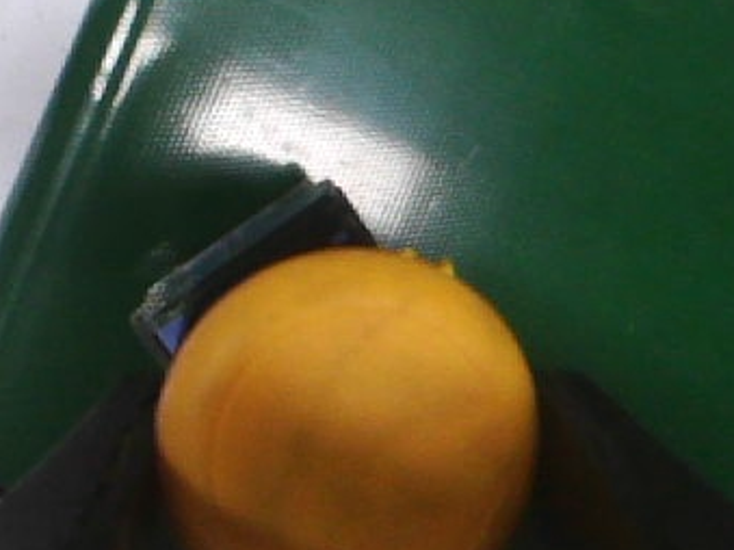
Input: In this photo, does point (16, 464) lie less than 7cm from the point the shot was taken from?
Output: nope
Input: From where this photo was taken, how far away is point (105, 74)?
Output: 16.9cm
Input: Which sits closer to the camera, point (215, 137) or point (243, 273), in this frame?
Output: point (243, 273)
